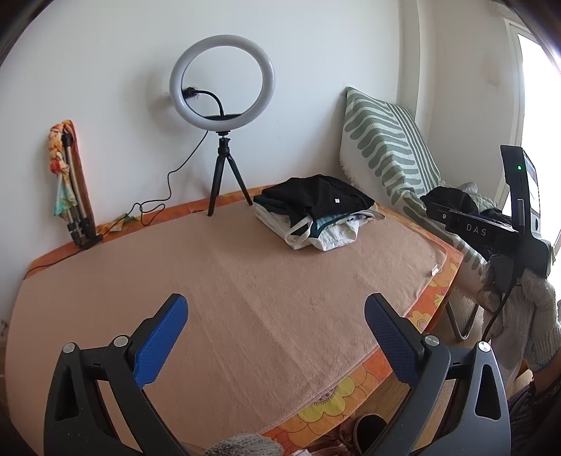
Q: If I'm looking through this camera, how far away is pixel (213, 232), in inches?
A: 19.6 in.
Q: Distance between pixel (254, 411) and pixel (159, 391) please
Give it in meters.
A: 0.122 m.
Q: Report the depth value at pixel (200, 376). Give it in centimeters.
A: 21.8 cm.
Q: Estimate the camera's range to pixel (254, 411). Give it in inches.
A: 7.4 in.
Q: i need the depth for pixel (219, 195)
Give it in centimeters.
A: 68.4 cm.
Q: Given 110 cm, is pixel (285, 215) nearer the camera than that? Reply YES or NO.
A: YES.
